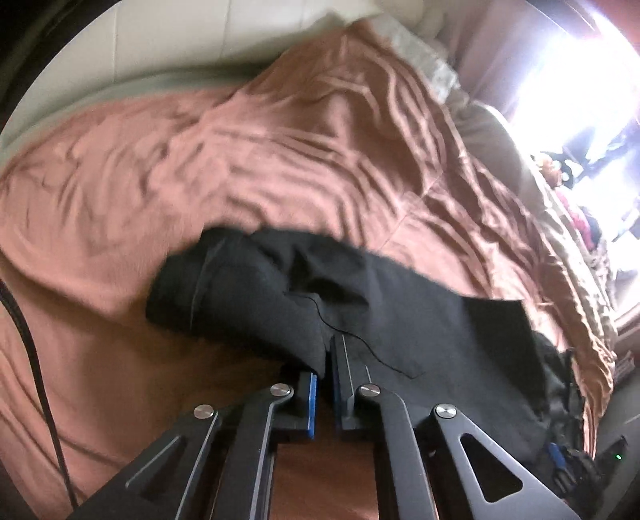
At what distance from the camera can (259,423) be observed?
0.06 meters

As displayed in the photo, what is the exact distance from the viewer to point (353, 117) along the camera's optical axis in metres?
0.34

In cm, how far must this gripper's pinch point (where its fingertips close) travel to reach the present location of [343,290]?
4.5

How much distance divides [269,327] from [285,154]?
0.736 ft

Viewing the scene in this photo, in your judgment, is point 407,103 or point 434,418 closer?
point 434,418

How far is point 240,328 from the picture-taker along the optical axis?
11.5 cm

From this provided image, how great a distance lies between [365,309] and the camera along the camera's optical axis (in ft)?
0.55

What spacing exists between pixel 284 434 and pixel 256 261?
0.353ft

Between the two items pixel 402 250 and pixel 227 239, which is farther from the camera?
pixel 402 250

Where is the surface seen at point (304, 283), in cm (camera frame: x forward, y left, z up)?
(15.9, 1.1, -0.4)

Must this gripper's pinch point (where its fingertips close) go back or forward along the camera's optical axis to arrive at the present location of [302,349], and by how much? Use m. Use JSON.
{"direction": "back", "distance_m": 0.023}

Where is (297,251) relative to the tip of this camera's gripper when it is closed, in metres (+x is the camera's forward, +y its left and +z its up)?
(0.040, 0.016, 0.053)

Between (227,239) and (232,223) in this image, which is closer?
(227,239)

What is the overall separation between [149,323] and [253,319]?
0.07 m

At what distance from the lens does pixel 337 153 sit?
11.93 inches

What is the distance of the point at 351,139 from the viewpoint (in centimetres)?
33.3

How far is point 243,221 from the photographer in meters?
0.18

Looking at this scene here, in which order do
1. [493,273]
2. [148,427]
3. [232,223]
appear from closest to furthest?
[148,427] < [232,223] < [493,273]

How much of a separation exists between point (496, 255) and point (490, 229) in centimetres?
6.0

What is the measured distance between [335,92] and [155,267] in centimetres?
37.9

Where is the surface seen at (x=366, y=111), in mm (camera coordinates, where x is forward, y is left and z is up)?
(340, -76, 279)

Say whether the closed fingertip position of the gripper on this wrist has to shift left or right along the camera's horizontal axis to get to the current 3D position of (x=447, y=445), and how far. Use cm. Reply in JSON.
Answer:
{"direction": "right", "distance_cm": 3.5}

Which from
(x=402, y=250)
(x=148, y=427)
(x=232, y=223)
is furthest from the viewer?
(x=402, y=250)

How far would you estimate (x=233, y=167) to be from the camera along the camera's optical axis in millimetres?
214

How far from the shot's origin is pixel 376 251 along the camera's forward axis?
0.23m

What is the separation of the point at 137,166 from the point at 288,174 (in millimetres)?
159

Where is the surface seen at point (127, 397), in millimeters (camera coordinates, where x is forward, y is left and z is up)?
(91, 106, -66)
